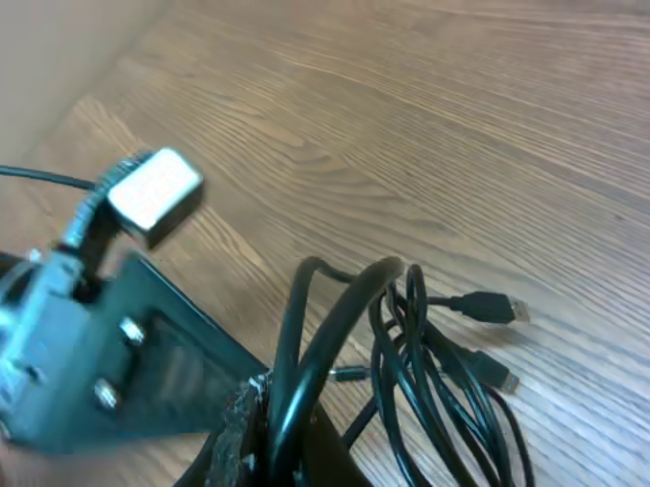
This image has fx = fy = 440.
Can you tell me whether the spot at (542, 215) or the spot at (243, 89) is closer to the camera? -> spot at (542, 215)
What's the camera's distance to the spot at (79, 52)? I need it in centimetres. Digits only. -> 69.1
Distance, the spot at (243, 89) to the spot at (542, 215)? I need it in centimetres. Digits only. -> 38.7
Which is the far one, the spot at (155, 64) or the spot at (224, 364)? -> spot at (155, 64)
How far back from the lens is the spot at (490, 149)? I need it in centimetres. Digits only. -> 39.2
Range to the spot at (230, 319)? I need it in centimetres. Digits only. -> 40.6
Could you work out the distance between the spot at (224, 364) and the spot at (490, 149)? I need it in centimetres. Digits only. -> 32.2
